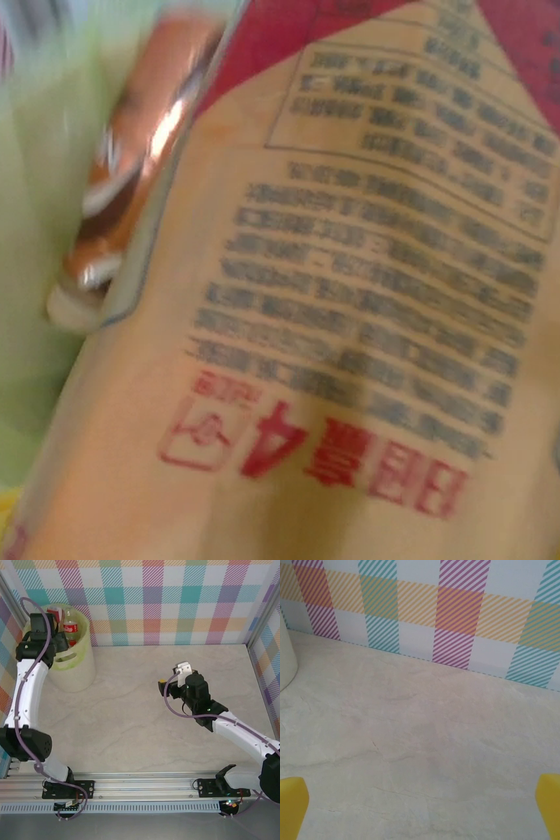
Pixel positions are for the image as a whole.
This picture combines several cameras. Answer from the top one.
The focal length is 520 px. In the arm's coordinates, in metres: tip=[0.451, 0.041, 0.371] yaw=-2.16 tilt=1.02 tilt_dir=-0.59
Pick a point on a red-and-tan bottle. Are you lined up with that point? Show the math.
Red-and-tan bottle: at (339, 328)
Where the gripper would land if lowered straight down: (231, 509)
Gap right in the picture ≈ 0.011 m
Gap up in the picture ≈ 0.006 m
Picture right, in the arm's axes = (cos(yaw), sin(yaw)) = (cos(-2.16), sin(-2.16)) = (-0.556, -0.831)
Picture up, in the arm's axes = (-sin(yaw), cos(yaw)) = (0.831, -0.556)
Move = gap right × picture right + gap up × picture up = 0.011 × (-0.556, -0.831) + 0.006 × (0.831, -0.556) = (-0.001, -0.012) m
Target = tip + move = (0.451, 0.041) + (-0.001, -0.012) = (0.450, 0.029) m
Distance to move = √((-0.001)² + (-0.012)²) = 0.012 m
Lined up (within 0.02 m)? 0.012 < 0.02, so yes
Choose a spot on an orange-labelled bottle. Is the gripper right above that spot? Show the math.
Orange-labelled bottle: at (131, 172)
Where the gripper would land if lowered straight down: (231, 509)
Gap right in the picture ≈ -0.042 m
Gap up in the picture ≈ 0.154 m
Picture right, in the arm's axes = (cos(yaw), sin(yaw)) = (cos(-2.16), sin(-2.16)) = (-0.556, -0.831)
Picture up, in the arm's axes = (-sin(yaw), cos(yaw)) = (0.831, -0.556)
Move = gap right × picture right + gap up × picture up = -0.042 × (-0.556, -0.831) + 0.154 × (0.831, -0.556) = (0.151, -0.051) m
Target = tip + move = (0.451, 0.041) + (0.151, -0.051) = (0.602, -0.010) m
Distance to move = √(0.151² + (-0.051)²) = 0.159 m
Lined up (within 0.02 m)? 0.159 ≥ 0.02, so no
